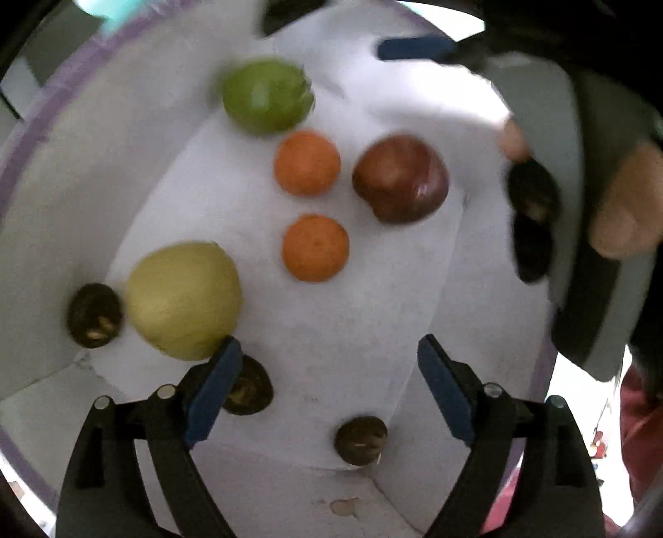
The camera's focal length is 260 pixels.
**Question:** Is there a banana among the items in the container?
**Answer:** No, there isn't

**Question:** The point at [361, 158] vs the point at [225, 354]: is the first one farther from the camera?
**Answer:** Yes.

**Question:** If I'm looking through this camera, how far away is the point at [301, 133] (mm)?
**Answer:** Roughly 171 mm.

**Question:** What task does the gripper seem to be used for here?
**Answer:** Picking up items from a container

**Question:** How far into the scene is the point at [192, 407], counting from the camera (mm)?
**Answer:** Roughly 65 mm.

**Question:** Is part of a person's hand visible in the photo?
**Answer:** Yes, on the right side

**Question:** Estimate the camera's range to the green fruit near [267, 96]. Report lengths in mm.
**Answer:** Roughly 143 mm.

